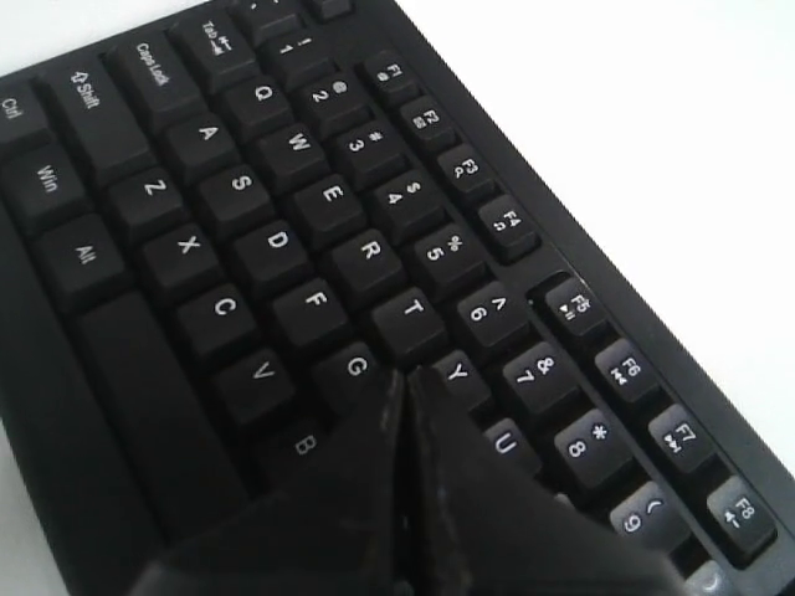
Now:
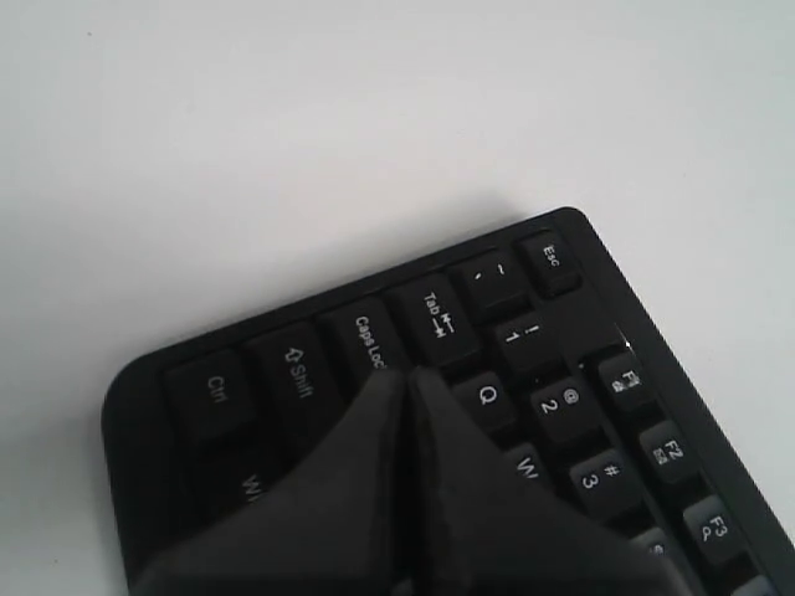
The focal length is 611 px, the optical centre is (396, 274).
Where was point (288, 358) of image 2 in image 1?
[74, 79]
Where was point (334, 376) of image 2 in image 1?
[121, 93]
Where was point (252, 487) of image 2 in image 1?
[47, 176]
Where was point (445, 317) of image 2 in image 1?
[222, 39]
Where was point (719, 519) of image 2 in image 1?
[472, 162]
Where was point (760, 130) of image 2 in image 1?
out of view
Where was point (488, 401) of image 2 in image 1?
[264, 97]
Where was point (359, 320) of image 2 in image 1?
[140, 47]
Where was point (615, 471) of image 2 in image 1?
[379, 136]
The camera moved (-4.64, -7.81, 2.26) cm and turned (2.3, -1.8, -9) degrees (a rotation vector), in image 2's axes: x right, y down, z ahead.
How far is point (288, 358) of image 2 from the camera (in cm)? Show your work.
In image 1: (74, 79)
Lens distortion: small
With the camera's turn undone = (74, 79) rotated by (-2.3, 1.8, 9) degrees = (133, 63)
Disparity in y = 63 − 358 = -295 px
Pixels from centre = 63 − 274 = -211 px
Depth = (focal length × move down − pixels from centre × move ahead) / disparity = (611 × (-7.81) − (-211) × 2.26) / (-295) = (-4771.91 − (-476.86)) / (-295) = -4295.05 / (-295) = 14.6 cm
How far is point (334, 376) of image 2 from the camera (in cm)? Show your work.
In image 1: (121, 93)
Lens distortion: small
With the camera's turn undone = (121, 93) rotated by (-2.3, 1.8, 9) degrees = (176, 83)
Disparity in y = 83 − 376 = -293 px
Pixels from centre = 83 − 274 = -191 px
Depth = (focal length × move down − pixels from centre × move ahead) / disparity = (611 × (-7.81) − (-191) × 2.26) / (-293) = (-4771.91 − (-431.66)) / (-293) = -4340.25 / (-293) = 14.8 cm
